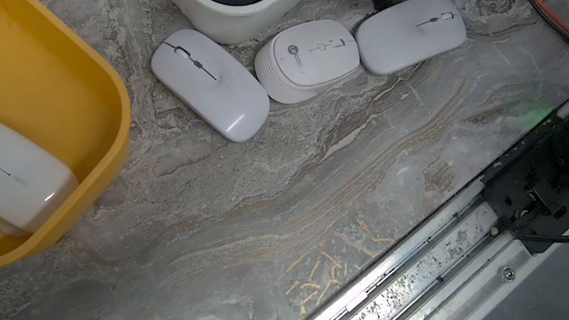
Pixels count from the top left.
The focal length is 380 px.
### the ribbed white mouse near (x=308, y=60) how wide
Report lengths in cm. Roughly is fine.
Looks like 6 cm.

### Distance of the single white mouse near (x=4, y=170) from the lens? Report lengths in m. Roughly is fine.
About 0.28 m from the camera.

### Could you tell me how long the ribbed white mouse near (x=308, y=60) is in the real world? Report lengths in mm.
It's about 97 mm long.

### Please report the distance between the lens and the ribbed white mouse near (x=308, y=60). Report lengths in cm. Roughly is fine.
Around 33 cm.

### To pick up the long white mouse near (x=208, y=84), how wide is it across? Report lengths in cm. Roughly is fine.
I'd estimate 6 cm.

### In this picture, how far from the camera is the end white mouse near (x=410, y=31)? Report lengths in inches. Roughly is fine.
14 in.

